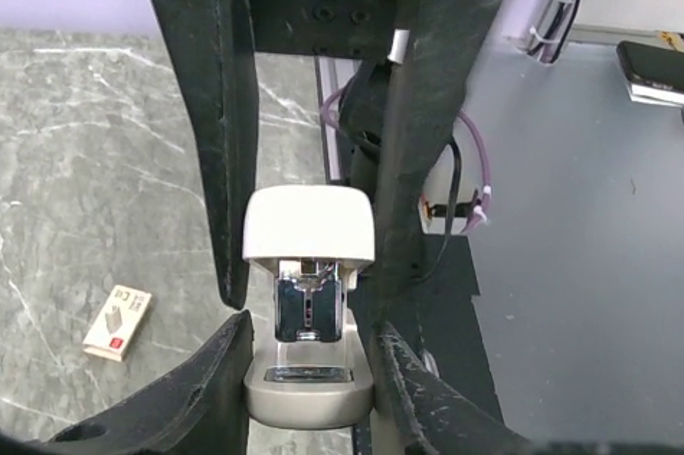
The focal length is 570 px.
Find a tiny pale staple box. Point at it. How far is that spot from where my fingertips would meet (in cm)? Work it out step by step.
Where the fingertips would meet: at (316, 332), depth: about 14.9 cm
Tiny pale staple box: at (108, 337), depth: about 41.5 cm
Ahead = object depth - fingertip depth = 41.5 - 14.9 = 26.6 cm
Right of the fingertips: about -16.5 cm
Down from the fingertips: about 3.6 cm
Straight-line distance = sqrt(ahead^2 + right^2 + down^2) = sqrt(26.6^2 + (-16.5)^2 + 3.6^2) = 31.5 cm
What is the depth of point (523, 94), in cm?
67.8
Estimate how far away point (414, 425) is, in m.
0.082
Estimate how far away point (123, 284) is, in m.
0.460
